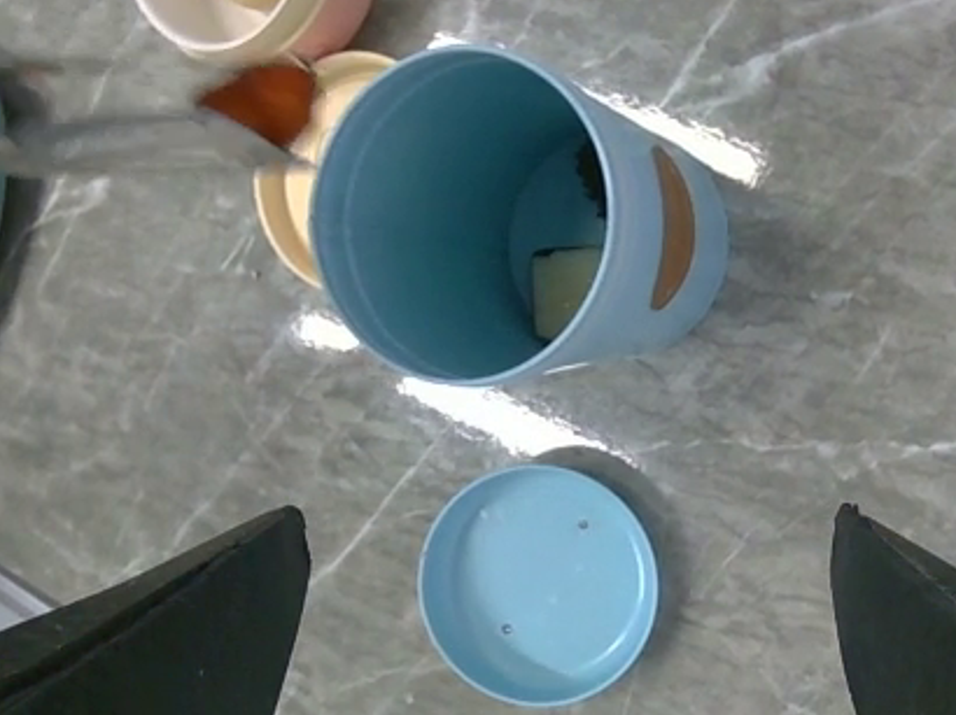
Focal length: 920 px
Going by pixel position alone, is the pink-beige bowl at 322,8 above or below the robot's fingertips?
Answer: Above.
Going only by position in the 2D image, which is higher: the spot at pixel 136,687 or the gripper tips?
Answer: The gripper tips.
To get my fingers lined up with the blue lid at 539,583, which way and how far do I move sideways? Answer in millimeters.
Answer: 23 mm to the left.
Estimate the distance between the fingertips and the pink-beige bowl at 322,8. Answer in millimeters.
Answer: 361 mm.
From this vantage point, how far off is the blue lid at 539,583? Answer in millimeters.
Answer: 446 mm.
